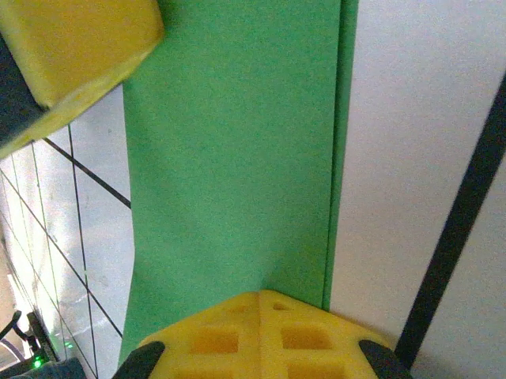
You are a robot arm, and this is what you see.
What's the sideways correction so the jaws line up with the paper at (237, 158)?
That's 0.6 cm to the left.
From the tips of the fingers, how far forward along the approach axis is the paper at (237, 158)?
1.3 cm along the approach axis.
